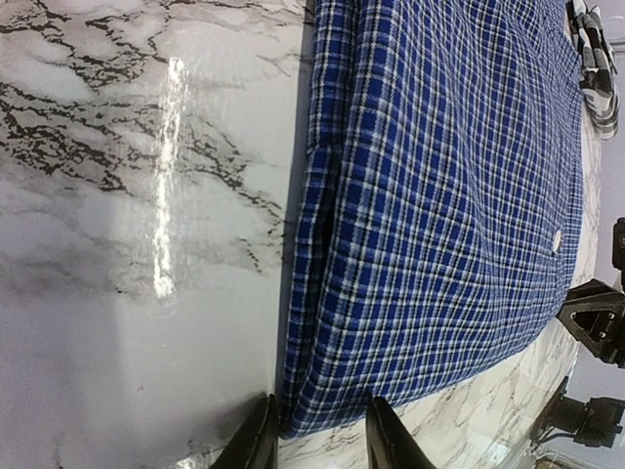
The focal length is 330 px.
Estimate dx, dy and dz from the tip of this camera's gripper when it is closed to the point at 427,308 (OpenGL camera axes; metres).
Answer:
(0.036, 0.031, -0.012)

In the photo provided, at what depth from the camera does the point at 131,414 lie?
0.230 ft

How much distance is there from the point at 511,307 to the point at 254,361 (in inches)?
5.01

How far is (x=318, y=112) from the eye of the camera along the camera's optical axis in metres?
0.084

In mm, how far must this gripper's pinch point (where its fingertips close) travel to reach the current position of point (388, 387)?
26

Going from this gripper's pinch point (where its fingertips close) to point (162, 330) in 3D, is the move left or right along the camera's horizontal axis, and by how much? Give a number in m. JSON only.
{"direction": "left", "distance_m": 0.040}

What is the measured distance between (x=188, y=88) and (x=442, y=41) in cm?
8.7

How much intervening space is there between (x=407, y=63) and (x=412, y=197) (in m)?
0.040

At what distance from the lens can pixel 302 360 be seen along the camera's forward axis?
0.311 ft

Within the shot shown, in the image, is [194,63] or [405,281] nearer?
[194,63]

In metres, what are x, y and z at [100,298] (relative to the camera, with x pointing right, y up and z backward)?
(-0.051, -0.013, -0.065)

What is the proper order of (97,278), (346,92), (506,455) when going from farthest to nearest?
(506,455) > (346,92) > (97,278)

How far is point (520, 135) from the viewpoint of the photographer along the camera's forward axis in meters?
0.127

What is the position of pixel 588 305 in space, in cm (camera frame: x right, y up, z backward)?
(25.6, -6.1, -23.7)

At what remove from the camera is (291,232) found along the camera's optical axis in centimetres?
9.4

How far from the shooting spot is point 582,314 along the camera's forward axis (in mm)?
250

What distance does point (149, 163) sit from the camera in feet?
0.225

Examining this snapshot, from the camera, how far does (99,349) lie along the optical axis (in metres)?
0.065

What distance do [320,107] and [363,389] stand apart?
86mm

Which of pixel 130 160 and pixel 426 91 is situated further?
pixel 426 91

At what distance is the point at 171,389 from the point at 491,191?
0.138 meters

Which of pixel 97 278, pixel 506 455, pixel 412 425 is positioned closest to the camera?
pixel 97 278

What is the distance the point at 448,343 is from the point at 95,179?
0.126 metres

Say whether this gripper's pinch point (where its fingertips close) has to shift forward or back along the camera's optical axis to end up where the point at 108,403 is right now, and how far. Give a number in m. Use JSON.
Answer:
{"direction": "back", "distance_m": 0.026}

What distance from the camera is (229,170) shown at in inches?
3.17

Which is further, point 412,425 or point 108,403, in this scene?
point 412,425

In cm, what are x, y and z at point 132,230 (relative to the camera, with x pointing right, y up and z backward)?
(-4.3, 0.3, -6.8)
